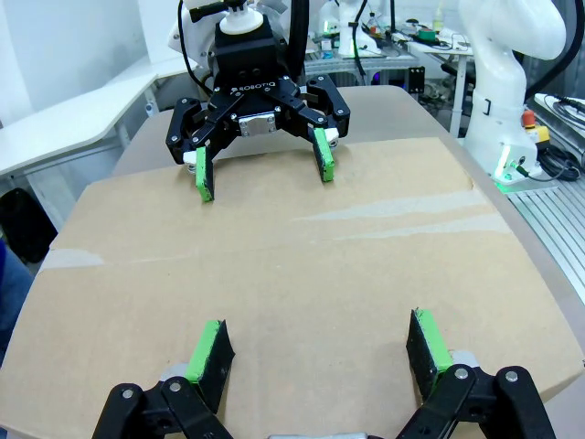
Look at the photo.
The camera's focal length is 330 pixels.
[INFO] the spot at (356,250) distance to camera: 18.8 cm.
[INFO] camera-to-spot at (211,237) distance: 21.4 cm.
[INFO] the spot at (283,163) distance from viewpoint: 27.5 cm.
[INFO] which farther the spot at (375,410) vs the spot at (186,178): The spot at (186,178).
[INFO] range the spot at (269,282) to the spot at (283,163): 12.9 cm.
